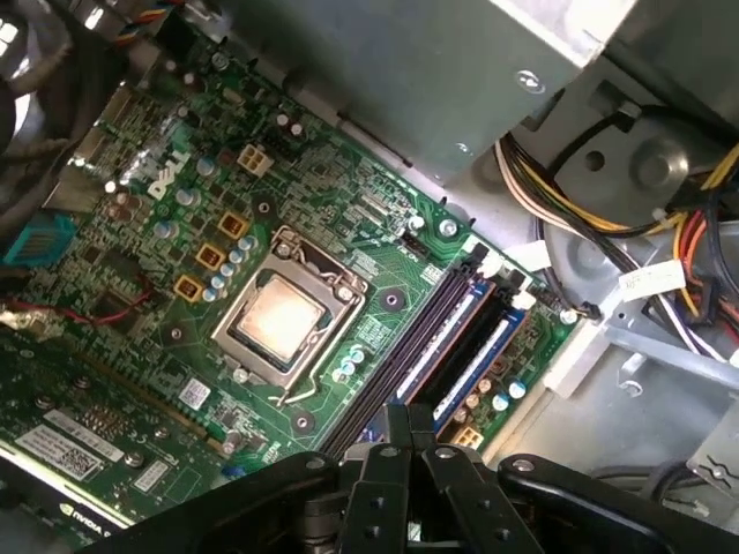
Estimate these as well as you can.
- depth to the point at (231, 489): 3.7in
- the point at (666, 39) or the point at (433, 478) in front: The point at (433, 478)
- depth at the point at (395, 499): 3.5in
